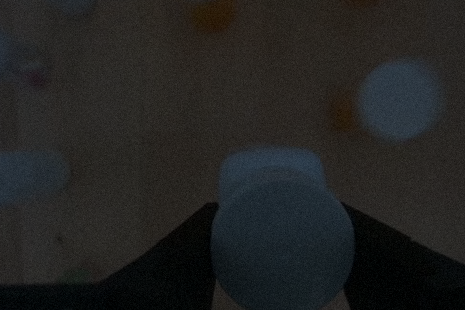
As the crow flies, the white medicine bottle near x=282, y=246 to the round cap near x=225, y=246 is 15mm.
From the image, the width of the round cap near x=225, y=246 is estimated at 39mm.
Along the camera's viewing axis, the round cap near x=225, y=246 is 80mm out.
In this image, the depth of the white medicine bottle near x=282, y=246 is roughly 80mm.
